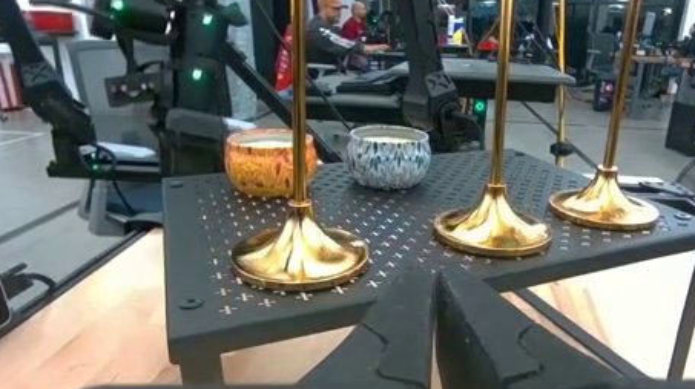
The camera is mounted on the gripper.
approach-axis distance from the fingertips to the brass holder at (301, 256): 10.7 cm
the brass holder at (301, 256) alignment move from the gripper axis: left by 5.0 cm, then down by 4.9 cm
